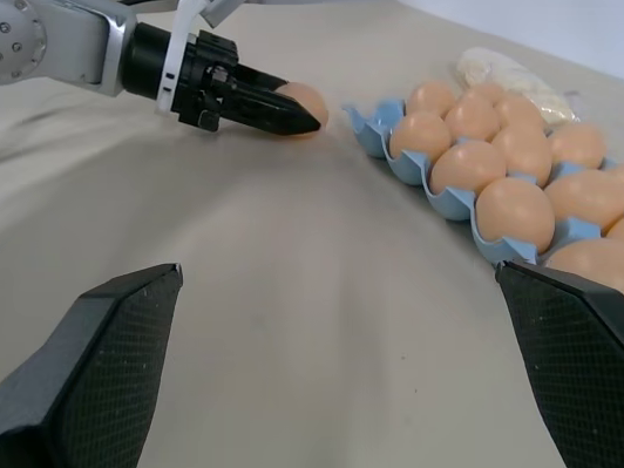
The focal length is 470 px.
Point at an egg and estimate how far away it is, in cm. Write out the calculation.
Location: (514, 209)
Edge pixels: (477, 203), (553, 221)
Size in pixels = √((553 − 477)² + (221 − 203)²) = 78 px
Actual size ≈ 4.5 cm
Depth = focal length × actual size ÷ size in pixels = 470 × 4.5 ÷ 78 = 27.1 cm
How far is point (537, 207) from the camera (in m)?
0.275
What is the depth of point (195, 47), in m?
0.324
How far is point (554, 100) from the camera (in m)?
0.463
